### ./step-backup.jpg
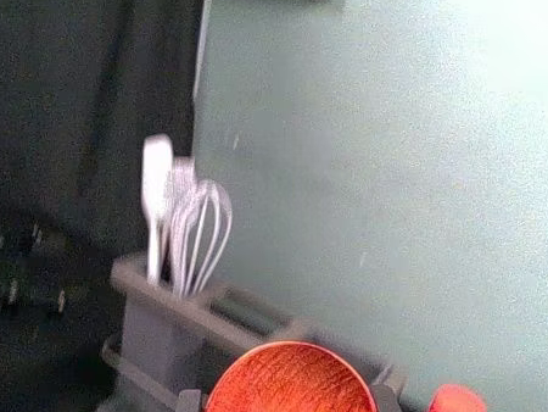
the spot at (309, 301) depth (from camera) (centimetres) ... 94
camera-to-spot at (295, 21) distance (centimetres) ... 88
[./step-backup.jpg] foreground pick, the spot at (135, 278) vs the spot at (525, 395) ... spot at (135, 278)
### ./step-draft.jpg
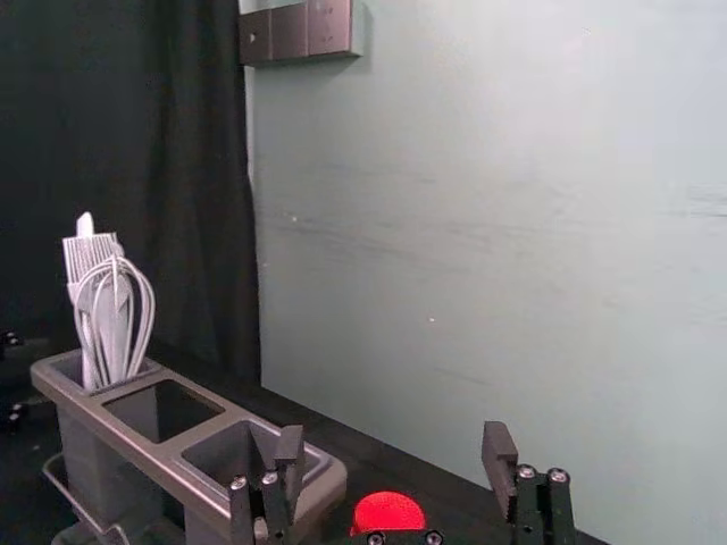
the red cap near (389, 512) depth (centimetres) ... 18
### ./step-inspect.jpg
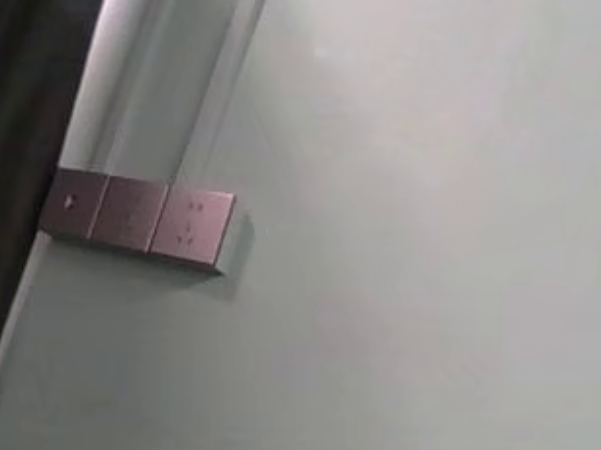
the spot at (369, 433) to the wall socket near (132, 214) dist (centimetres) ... 36
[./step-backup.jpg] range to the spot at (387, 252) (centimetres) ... 85
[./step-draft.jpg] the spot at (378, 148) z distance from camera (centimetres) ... 76
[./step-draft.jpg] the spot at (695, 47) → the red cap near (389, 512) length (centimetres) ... 60
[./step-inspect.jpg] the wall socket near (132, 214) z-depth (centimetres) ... 89
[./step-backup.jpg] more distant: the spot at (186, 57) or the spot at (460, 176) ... spot at (186, 57)
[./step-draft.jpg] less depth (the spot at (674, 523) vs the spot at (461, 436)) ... spot at (674, 523)
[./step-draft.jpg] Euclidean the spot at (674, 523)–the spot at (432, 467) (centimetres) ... 41
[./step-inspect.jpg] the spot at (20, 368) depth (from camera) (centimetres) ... 92
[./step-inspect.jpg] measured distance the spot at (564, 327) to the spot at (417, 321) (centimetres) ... 13
